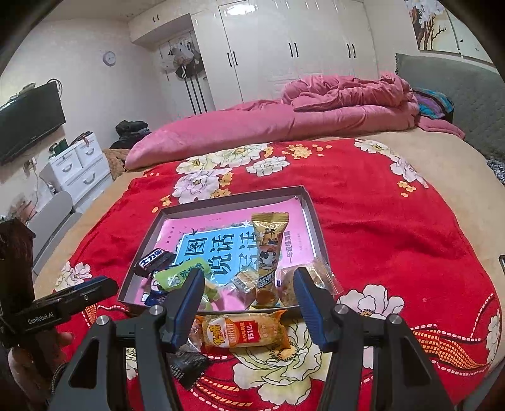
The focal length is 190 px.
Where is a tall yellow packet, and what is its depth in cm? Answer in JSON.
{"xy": [269, 226], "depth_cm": 20.4}
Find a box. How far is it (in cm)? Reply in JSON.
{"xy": [248, 200], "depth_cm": 37.5}
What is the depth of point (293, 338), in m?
0.185
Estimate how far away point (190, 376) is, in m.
0.160
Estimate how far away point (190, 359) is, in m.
0.173
